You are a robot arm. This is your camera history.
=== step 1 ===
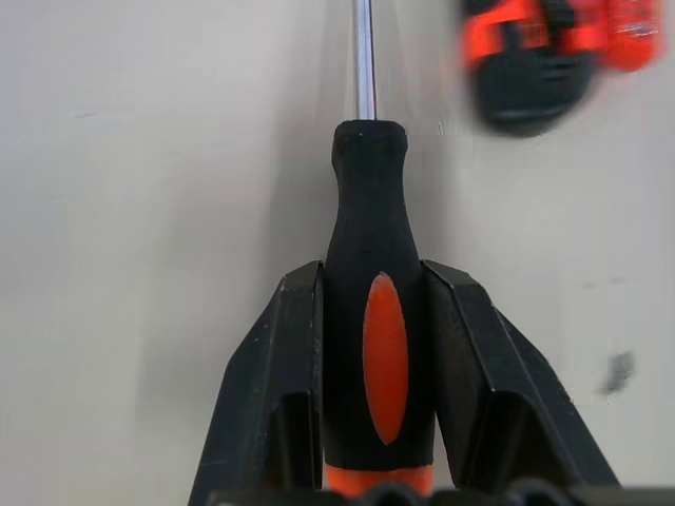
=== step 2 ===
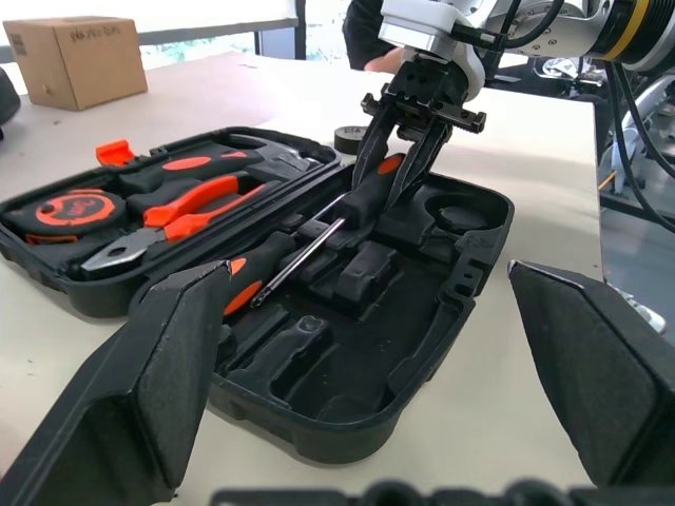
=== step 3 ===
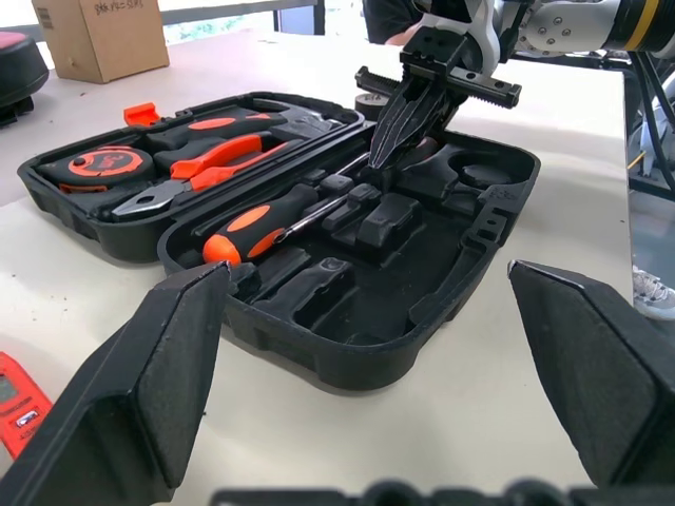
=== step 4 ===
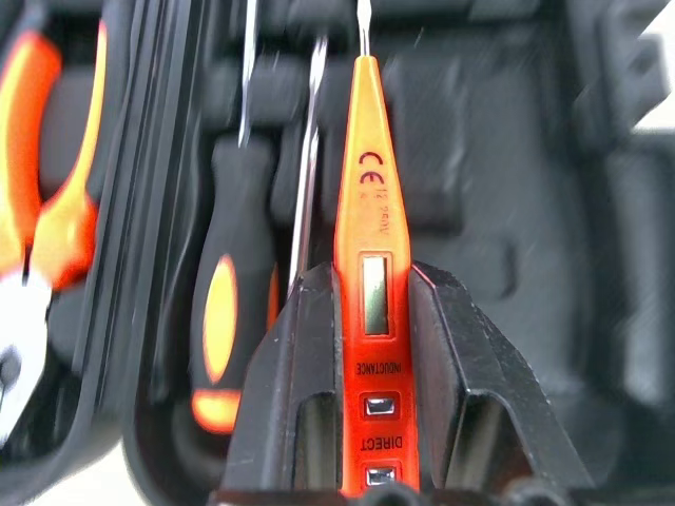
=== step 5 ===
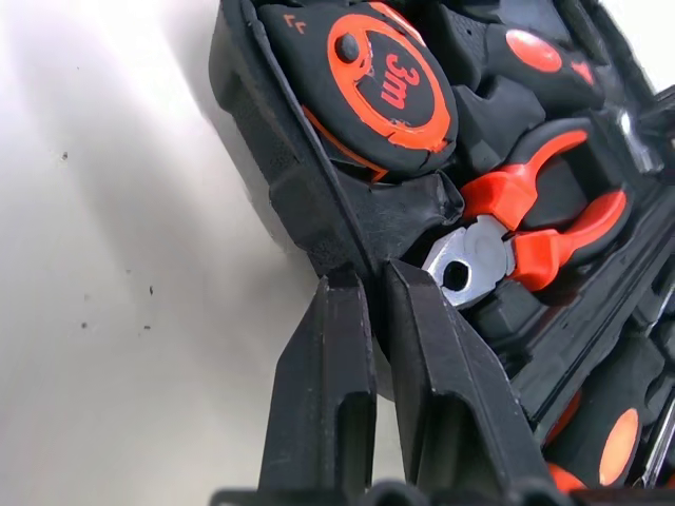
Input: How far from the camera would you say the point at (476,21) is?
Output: 14 centimeters
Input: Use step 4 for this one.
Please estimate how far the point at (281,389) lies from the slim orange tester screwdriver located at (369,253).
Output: 4 centimeters
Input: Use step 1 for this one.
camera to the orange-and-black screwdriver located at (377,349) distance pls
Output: 8 centimeters
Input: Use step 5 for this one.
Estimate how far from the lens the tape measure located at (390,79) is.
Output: 11 centimeters
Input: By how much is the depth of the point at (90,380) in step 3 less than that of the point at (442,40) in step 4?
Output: 8 centimeters
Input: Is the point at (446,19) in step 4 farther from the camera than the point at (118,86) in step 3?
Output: nope
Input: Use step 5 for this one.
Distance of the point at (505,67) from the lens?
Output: 14 centimeters
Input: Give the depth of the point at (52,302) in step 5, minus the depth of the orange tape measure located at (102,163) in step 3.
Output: -17 centimeters
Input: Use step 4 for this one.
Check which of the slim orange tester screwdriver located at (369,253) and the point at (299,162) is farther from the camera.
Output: the point at (299,162)
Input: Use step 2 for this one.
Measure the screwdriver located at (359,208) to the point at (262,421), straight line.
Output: 15 centimeters
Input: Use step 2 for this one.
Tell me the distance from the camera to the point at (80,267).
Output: 22 centimeters
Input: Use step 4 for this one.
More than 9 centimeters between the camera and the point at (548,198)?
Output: yep
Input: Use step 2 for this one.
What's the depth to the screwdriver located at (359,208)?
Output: 27 centimeters
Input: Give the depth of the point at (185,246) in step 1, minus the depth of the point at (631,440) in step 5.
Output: -4 centimeters
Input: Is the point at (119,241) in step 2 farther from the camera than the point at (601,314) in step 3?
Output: yep
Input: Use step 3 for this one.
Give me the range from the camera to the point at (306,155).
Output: 28 centimeters
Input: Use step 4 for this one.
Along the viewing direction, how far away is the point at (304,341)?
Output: 7 centimeters
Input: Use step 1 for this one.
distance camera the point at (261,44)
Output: 12 centimeters
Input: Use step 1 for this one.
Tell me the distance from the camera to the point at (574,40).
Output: 11 centimeters
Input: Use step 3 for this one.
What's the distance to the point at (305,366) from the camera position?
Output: 16 centimeters
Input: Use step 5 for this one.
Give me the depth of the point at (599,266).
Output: 14 centimeters
